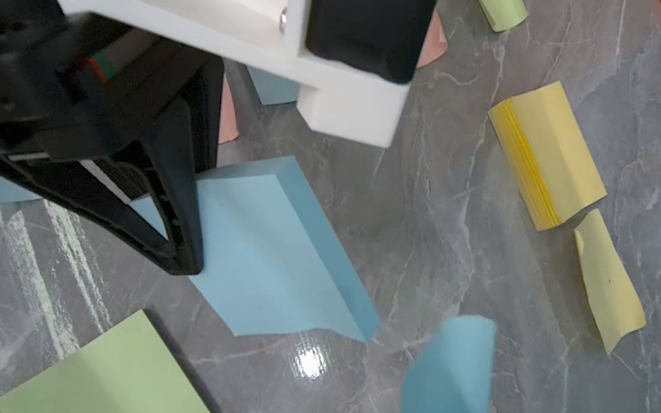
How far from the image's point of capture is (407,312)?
0.327 metres

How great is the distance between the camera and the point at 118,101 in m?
0.133

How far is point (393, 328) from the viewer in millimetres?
322

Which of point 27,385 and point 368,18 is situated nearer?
point 368,18

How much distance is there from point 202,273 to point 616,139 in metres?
0.377

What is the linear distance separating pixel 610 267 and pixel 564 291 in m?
0.050

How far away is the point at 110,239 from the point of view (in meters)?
0.304

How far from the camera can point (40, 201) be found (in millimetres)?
300

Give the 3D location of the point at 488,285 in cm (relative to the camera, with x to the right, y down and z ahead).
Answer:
(12.5, 5.8, 34.3)

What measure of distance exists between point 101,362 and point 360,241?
0.168m

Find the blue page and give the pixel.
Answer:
(445, 397)

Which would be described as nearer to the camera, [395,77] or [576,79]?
[395,77]

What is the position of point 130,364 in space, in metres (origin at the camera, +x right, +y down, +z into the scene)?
(-0.111, 0.085, 0.283)

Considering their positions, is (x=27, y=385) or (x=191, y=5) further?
(x=27, y=385)

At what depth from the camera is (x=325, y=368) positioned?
0.309m

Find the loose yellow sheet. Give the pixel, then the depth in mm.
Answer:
[605, 283], 360 mm

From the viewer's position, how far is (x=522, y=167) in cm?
35.5

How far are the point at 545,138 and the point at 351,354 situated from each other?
0.225 m

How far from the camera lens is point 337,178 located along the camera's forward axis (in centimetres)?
33.6
